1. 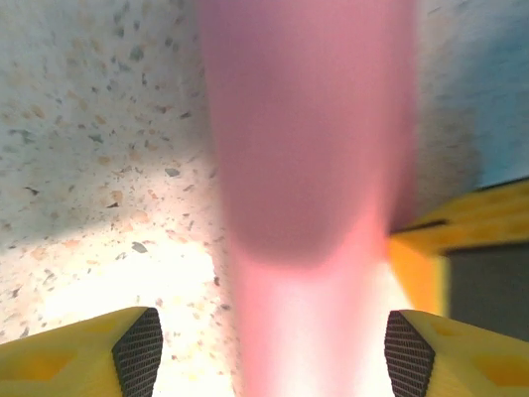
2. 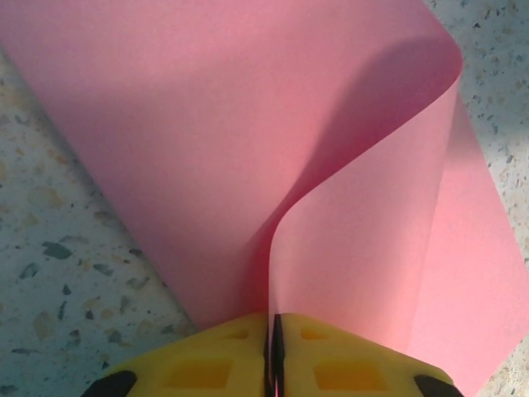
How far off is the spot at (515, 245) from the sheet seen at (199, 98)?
Close to 4.4 inches.
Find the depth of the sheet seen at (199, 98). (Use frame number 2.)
Around 3.2 inches.
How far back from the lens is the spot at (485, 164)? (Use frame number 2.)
The depth is 4.6 inches.
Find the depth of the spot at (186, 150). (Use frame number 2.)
Somewhere near 3.2 inches.
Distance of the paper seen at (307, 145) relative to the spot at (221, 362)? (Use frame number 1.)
Looks like 3.5 inches.
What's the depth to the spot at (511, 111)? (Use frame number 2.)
The depth is 4.7 inches.
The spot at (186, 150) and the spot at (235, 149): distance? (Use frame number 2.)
Estimated: 0.4 inches.
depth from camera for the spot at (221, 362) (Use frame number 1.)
5.8 inches, roughly.
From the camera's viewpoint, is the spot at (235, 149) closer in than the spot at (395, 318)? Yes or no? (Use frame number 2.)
yes
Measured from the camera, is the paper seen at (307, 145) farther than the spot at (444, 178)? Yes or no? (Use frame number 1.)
no
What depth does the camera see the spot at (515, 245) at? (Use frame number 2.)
Approximately 5.0 inches.
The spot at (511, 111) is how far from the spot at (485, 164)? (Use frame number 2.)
Somewhere around 0.7 inches.
